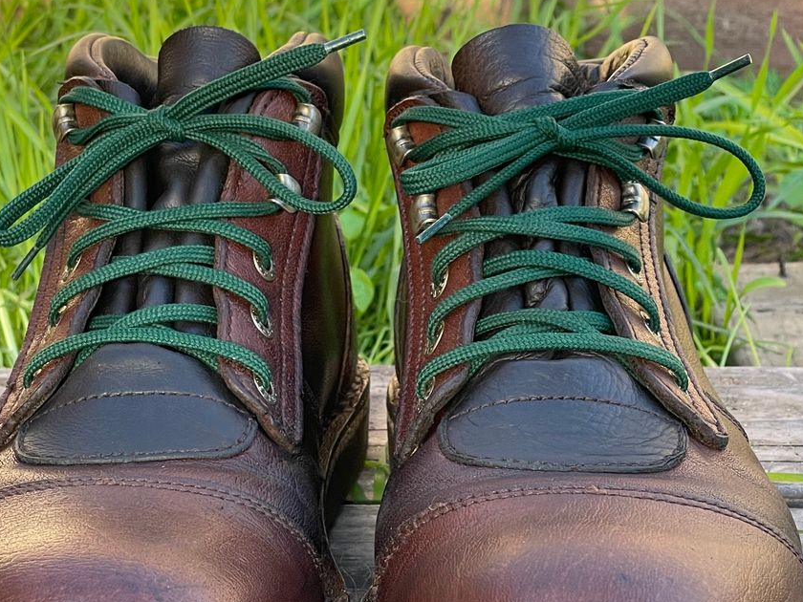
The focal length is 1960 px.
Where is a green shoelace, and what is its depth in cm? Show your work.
Position in the image: (184, 220)
Opposite edges: (25, 369), (361, 32)
Apparent size = √((361 - 25)² + (369 - 32)²) = 476 px
Real size ≈ 13.4 cm
Distance from the camera = focal length × real size / apparent size = 1960 × 13.4 / 476 = 55.2 cm
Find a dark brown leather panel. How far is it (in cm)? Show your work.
Position in the image: (562, 421)
Opposite edges: (445, 412), (684, 430)
Apparent size = √((684 - 445)² + (430 - 412)²) = 240 px
Real size ≈ 6.0 cm
Distance from the camera = focal length × real size / apparent size = 1960 × 6.0 / 240 = 49.0 cm
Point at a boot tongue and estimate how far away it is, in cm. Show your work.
Position in the image: (553, 384)
Opposite edges: (537, 27), (559, 467)
Apparent size = √((559 - 537)² + (467 - 27)²) = 441 px
Real size ≈ 11.4 cm
Distance from the camera = focal length × real size / apparent size = 1960 × 11.4 / 441 = 50.7 cm
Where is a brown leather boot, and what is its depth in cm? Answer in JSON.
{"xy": [565, 435], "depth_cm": 48.5}
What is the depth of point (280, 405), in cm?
52.5
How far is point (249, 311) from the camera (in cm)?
53.7
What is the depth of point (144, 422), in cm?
49.9
